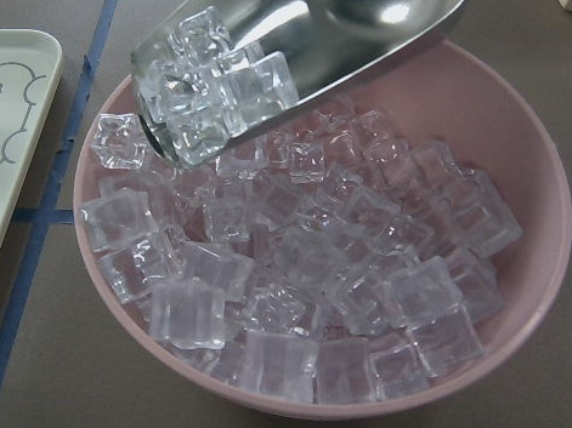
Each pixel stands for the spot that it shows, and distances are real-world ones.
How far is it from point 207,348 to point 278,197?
0.301 feet

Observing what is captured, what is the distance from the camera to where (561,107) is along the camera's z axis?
0.388 meters

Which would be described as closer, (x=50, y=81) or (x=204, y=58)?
(x=204, y=58)

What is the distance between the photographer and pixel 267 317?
233mm

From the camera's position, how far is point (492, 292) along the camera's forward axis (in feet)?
0.782

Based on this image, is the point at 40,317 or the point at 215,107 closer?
the point at 215,107

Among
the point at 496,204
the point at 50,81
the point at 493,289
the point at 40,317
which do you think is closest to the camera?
the point at 493,289

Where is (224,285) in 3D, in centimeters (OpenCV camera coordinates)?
(-2.5, 2.9, 22.9)

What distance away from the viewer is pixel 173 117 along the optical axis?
212mm

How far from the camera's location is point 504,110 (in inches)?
10.46

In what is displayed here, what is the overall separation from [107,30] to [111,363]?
0.849 feet

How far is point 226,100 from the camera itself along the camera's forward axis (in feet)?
0.692

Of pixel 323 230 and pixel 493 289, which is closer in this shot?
pixel 493 289

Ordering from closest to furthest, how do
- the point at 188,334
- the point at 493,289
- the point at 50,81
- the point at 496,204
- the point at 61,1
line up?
the point at 188,334 → the point at 493,289 → the point at 496,204 → the point at 50,81 → the point at 61,1

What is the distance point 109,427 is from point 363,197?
16.4cm

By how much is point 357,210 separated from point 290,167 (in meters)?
0.041

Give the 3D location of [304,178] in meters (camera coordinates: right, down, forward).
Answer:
(0.009, -0.018, 0.286)

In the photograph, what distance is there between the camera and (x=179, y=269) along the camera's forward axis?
22.5 centimetres

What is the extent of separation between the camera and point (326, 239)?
0.264 m

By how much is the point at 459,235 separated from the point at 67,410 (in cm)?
20.3

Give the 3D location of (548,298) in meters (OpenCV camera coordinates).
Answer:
(0.093, 0.030, 0.208)

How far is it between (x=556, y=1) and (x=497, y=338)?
1.118 feet

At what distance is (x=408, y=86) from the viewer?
0.980ft
